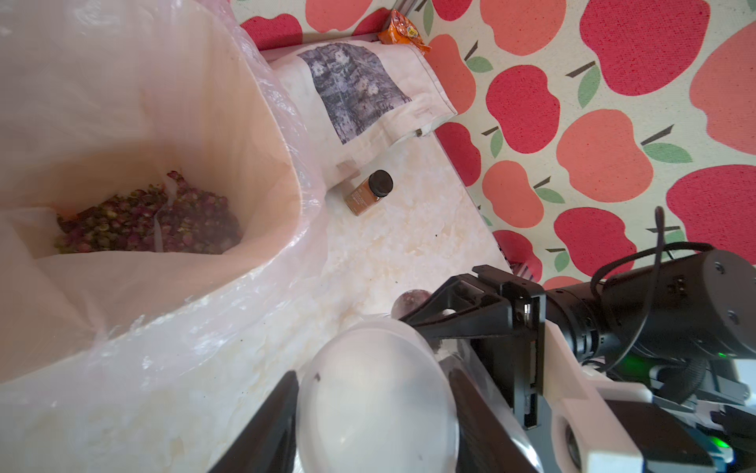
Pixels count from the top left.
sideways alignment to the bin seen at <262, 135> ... left by 9 centimeters
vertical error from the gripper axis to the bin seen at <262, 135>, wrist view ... up by 6 centimeters
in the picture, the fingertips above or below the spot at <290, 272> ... below
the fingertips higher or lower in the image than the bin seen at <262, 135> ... lower
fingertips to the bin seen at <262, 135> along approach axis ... 16 centimeters
